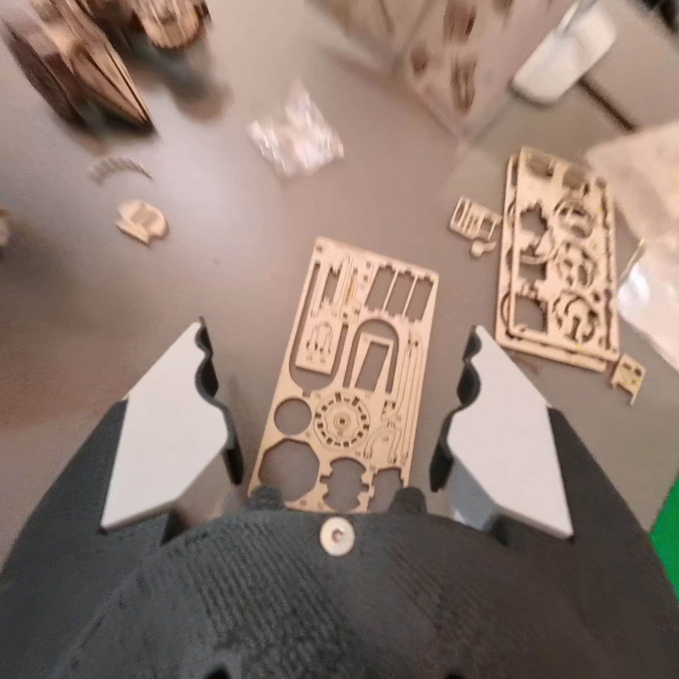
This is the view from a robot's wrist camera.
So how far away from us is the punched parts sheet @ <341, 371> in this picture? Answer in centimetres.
Approx. 17.8 centimetres.
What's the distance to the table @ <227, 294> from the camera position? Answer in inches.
Approx. 7.0 inches.
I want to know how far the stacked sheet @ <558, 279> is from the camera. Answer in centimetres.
Approx. 21.6 centimetres.
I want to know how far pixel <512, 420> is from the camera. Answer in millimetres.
Approx. 77 millimetres.
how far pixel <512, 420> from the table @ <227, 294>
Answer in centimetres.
Approx. 16.3 centimetres.
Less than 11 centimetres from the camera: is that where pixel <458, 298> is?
No.
